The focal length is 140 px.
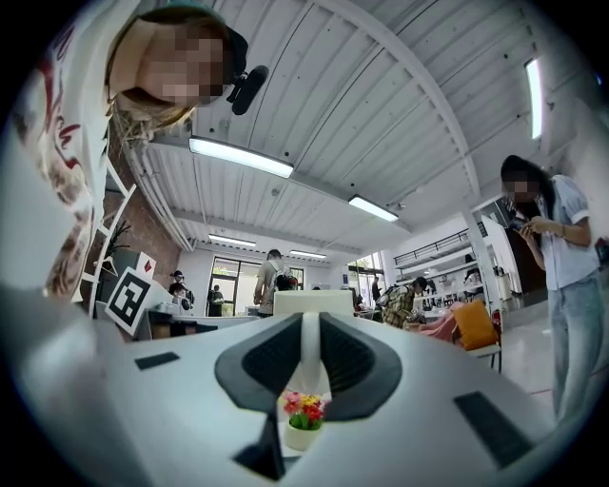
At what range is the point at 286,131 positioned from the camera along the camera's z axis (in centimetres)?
148.8

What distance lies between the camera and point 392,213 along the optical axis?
7.953 ft

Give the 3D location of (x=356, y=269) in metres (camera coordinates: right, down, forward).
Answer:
(2.092, 1.175, 6.030)

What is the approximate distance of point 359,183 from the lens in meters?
2.260

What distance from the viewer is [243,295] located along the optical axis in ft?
15.714

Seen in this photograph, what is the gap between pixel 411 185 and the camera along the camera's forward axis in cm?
221.2

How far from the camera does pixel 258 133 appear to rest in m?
1.480

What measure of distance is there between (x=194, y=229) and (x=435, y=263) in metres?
8.883

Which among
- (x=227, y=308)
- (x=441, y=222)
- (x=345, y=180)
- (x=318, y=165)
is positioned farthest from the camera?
(x=227, y=308)

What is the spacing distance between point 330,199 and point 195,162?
239.0 centimetres

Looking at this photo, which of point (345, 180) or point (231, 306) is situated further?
point (231, 306)

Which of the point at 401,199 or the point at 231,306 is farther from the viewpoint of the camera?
the point at 231,306

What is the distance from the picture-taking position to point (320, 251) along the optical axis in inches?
191.24

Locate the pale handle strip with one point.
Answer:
(309, 349)

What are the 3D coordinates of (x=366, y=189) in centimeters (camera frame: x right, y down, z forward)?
(104.7, -94.8, 238.7)

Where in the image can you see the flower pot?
(303,419)

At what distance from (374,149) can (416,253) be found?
7972 millimetres

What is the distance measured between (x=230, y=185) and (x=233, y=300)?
4078 mm

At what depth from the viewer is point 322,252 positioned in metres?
4.922
